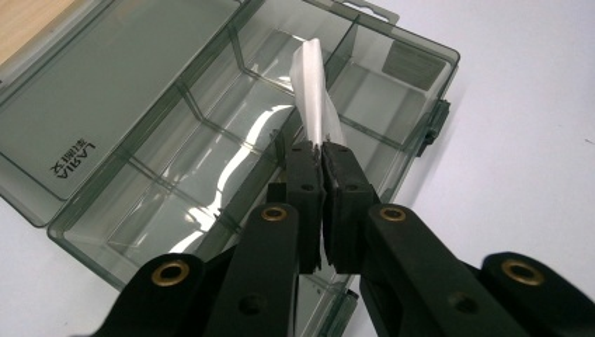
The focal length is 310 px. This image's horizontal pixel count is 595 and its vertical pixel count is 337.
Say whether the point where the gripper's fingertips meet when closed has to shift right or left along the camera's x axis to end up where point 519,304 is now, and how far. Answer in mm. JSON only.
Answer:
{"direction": "right", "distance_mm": 29}

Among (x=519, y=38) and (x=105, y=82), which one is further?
(x=519, y=38)

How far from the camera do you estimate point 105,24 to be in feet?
0.735

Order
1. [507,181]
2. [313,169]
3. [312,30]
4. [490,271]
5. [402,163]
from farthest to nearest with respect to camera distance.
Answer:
[312,30], [507,181], [402,163], [313,169], [490,271]

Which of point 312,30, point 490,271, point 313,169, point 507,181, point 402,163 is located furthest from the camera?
point 312,30

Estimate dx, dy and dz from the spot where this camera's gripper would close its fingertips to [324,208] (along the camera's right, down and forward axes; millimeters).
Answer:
(-2, 10, -19)

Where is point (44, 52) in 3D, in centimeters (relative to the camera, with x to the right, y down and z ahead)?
(-18.0, -8.2, 21.5)

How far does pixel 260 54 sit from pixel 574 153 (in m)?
0.220

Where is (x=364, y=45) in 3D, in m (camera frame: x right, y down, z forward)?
(0.044, -0.082, 0.201)

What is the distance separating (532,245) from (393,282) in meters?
0.162

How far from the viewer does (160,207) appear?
7.08 inches

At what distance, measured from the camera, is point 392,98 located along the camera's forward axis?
0.208 metres

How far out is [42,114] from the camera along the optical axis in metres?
0.195

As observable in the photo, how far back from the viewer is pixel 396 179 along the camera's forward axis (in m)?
0.155

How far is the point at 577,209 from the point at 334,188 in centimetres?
18.4

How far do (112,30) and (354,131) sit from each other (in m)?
0.190

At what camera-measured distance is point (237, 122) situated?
0.201 meters

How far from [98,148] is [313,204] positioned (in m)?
0.157

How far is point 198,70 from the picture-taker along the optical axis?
0.181 m

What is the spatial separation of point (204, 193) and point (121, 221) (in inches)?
1.94

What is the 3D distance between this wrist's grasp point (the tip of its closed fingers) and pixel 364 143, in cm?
9.3

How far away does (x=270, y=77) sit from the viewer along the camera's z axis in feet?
0.704

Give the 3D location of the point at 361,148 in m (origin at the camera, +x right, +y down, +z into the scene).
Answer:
(0.041, -0.013, 0.195)

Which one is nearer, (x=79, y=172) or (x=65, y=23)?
(x=79, y=172)

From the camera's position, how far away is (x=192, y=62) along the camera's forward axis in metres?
0.175

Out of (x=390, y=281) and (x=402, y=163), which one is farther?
(x=402, y=163)

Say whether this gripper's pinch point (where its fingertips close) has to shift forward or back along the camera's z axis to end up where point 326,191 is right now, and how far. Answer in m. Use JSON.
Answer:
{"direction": "back", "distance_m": 0.020}
